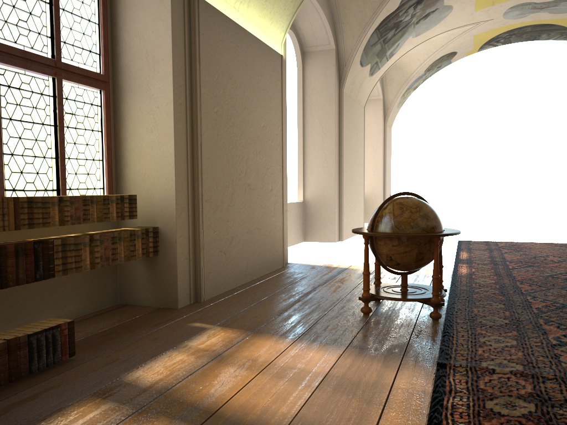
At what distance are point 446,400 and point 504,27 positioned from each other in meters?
18.5

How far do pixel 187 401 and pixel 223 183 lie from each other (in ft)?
13.3

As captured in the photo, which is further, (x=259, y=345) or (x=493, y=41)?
(x=493, y=41)

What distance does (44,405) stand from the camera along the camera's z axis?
3.42 meters

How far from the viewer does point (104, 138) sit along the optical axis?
6.14m

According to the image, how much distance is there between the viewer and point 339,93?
13.6 metres

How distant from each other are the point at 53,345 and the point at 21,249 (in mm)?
884

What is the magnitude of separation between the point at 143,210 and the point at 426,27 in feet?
42.1

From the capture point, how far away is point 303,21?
41.0 ft

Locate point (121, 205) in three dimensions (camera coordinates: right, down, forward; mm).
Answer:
(-1819, -194, 5513)

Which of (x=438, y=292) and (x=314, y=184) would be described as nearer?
(x=438, y=292)

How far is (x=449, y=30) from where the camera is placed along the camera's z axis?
1692 cm

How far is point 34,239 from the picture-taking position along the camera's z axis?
182 inches

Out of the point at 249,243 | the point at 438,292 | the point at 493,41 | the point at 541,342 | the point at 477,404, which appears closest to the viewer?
the point at 477,404

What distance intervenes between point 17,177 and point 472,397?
181 inches

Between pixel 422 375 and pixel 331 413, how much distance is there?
1.02m

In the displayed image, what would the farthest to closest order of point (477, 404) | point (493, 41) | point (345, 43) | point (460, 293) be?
1. point (493, 41)
2. point (345, 43)
3. point (460, 293)
4. point (477, 404)

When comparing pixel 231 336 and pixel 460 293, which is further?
pixel 460 293

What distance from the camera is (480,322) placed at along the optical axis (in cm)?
533

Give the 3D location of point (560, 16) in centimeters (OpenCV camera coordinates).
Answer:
(976, -724, 1728)

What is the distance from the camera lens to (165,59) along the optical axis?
598 cm

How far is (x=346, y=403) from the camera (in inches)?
134

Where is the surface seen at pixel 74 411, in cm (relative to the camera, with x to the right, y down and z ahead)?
(-141, 128, 331)
